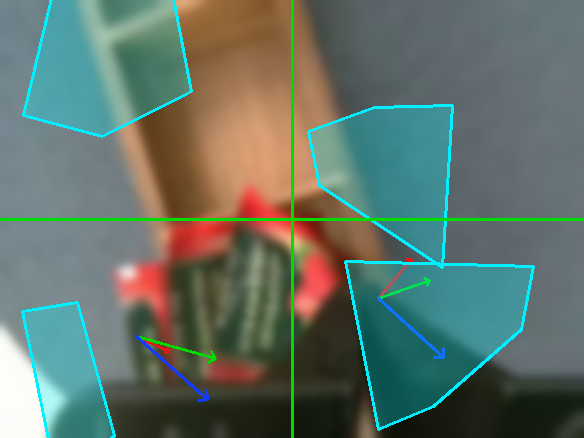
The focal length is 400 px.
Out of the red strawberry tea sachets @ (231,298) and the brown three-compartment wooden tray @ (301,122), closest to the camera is the red strawberry tea sachets.
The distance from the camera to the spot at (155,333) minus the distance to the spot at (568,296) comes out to -4.7 centimetres.
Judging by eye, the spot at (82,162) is 20.2 centimetres from the camera.
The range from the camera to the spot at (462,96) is 16.7 centimetres.
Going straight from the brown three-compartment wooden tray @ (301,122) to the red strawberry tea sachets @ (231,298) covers 8.8 centimetres.
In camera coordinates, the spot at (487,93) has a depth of 16.5 centimetres.
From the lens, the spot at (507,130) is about 16.4 centimetres away.
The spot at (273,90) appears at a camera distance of 17.5 centimetres.
